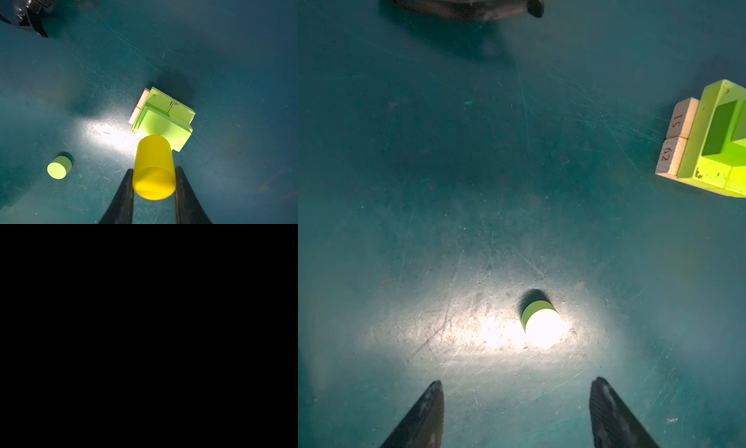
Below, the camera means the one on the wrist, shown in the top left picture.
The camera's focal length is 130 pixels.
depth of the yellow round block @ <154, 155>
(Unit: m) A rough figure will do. 0.09
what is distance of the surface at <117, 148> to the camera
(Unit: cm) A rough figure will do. 21
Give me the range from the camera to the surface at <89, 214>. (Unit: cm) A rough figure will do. 26
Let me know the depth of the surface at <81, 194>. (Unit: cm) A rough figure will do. 24
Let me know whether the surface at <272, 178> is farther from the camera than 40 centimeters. No.
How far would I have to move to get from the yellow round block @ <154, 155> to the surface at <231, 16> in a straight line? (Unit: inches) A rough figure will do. 7
